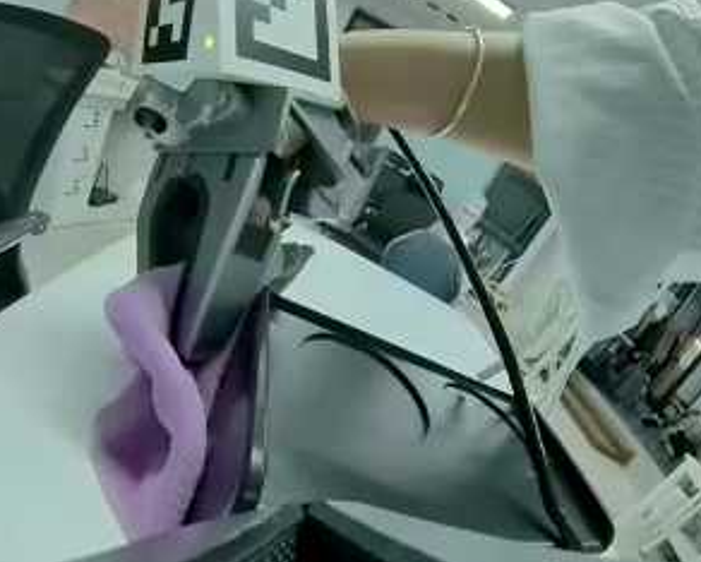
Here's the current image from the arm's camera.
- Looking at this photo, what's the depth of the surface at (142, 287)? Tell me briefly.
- About 15 cm from the camera.
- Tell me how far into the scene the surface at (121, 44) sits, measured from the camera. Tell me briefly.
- 211 cm, roughly.
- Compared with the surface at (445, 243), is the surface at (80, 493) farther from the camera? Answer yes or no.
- no
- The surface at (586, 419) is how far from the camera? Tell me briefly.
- Close to 343 cm.
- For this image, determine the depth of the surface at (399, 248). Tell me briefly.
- About 194 cm from the camera.
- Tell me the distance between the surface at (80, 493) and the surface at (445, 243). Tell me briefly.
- About 199 cm apart.
